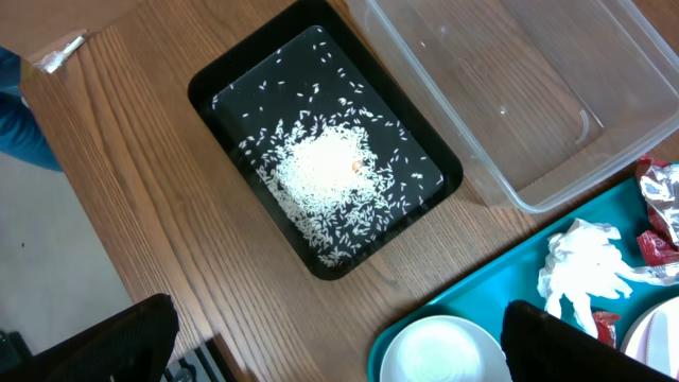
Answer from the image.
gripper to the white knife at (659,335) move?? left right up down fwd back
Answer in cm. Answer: right 31.5 centimetres, then down 20.4 centimetres, then forward 17.1 centimetres
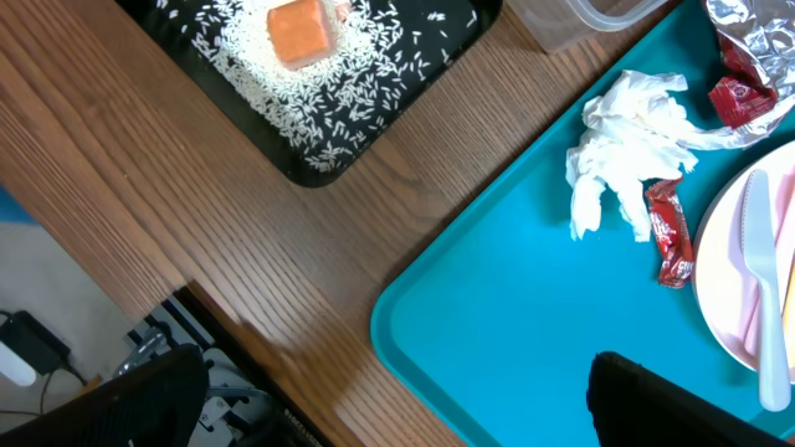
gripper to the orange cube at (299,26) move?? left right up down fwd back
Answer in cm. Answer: left 6.6 centimetres, then up 7.3 centimetres, then forward 22.8 centimetres
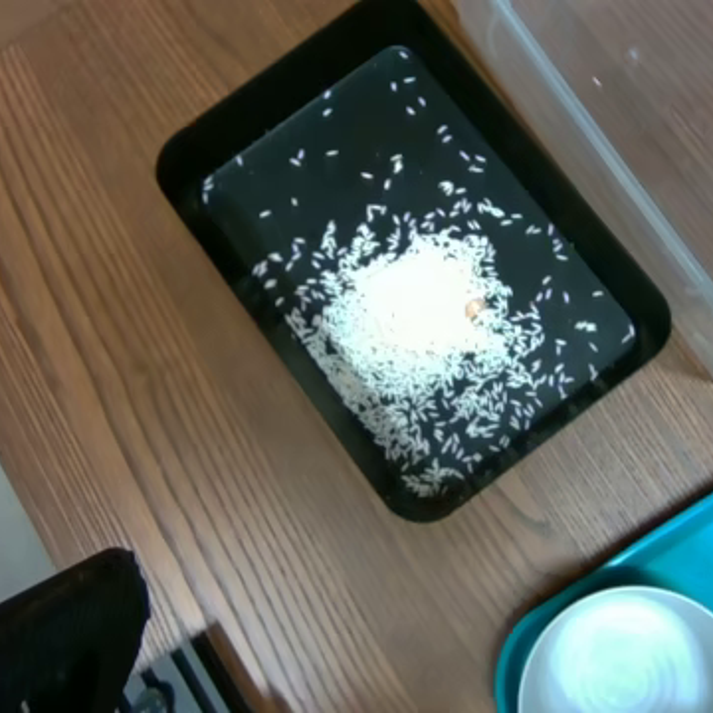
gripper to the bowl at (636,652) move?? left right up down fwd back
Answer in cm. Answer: right 10.4 centimetres, then down 23.4 centimetres, then forward 17.9 centimetres
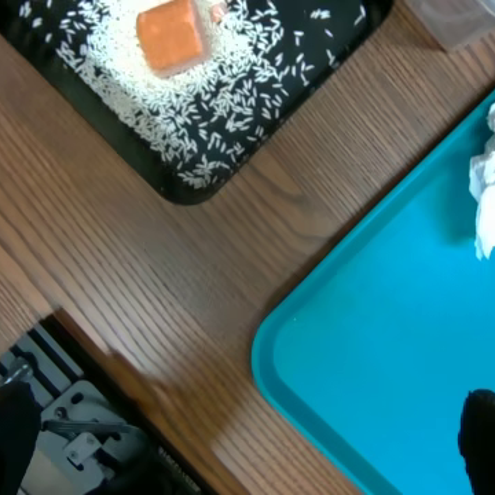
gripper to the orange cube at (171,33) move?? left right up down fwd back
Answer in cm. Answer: left 4.8 centimetres, then up 7.0 centimetres, then forward 23.3 centimetres
